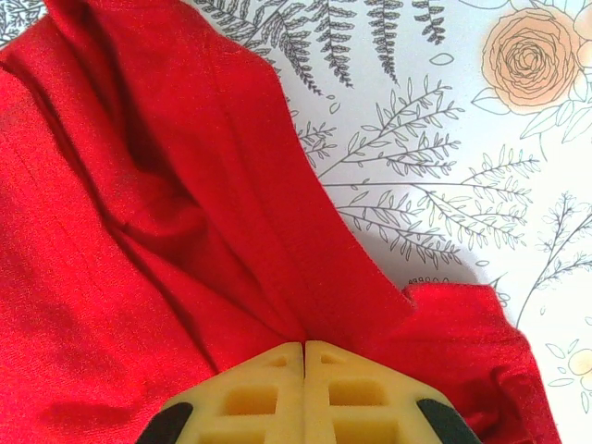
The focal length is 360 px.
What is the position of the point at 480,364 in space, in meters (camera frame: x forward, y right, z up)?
(0.138, 0.070, -0.055)

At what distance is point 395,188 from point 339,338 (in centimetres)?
6.3

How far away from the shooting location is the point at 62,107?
4.90 inches

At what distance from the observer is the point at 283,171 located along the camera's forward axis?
0.13 metres

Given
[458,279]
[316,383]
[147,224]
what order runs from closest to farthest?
[316,383], [147,224], [458,279]

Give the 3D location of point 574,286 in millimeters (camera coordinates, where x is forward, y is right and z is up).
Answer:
(151, 117, -27)

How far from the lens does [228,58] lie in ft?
0.43

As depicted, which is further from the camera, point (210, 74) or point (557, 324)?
point (557, 324)

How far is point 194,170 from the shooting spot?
13.1 cm

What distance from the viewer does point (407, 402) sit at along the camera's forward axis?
62 mm

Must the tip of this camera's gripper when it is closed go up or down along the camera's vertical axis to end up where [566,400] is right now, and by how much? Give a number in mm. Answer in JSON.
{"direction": "down", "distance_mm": 42}

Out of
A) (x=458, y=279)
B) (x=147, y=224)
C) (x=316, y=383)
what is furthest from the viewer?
(x=458, y=279)

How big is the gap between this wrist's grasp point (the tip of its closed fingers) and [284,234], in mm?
50

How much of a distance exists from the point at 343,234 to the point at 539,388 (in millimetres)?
97

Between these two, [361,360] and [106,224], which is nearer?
[361,360]

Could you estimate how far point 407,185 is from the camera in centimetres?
14.6

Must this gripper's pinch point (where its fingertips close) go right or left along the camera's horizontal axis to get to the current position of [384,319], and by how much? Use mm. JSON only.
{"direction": "right", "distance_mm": 30}

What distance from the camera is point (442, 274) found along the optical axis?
14.9cm

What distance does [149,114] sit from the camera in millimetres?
130

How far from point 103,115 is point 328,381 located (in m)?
0.12

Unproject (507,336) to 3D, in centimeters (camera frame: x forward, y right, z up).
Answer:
(13.8, 8.0, -4.4)

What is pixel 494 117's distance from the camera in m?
0.14

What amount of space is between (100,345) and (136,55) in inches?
4.20

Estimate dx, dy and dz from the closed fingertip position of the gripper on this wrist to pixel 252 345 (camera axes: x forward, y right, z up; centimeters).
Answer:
(3.8, -1.8, -1.0)

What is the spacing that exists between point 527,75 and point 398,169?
0.210ft

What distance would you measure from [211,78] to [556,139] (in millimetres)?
138

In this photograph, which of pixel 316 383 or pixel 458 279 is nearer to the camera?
pixel 316 383
